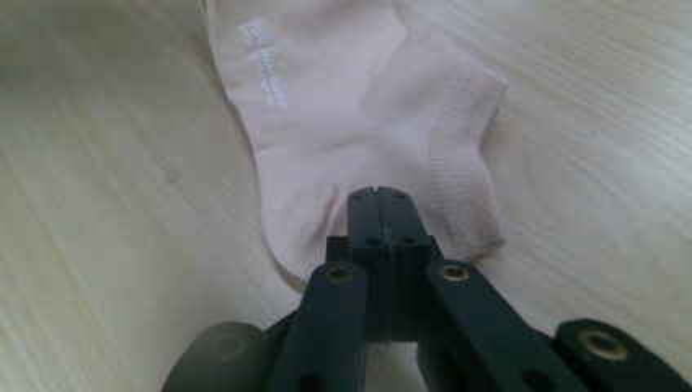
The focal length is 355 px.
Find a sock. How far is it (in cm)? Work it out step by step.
Pixel: (327, 105)
Opposite edges: (251, 141), (495, 110)
Apparent span = √((495 - 251)² + (141 - 110)²) = 246 px
Real span ≈ 8.4 cm
Distance = focal length · real span / apparent span = 355 · 8.4 / 246 = 12.1 cm
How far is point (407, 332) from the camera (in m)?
0.076
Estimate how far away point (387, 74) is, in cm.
13.2
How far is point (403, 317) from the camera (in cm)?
7.5
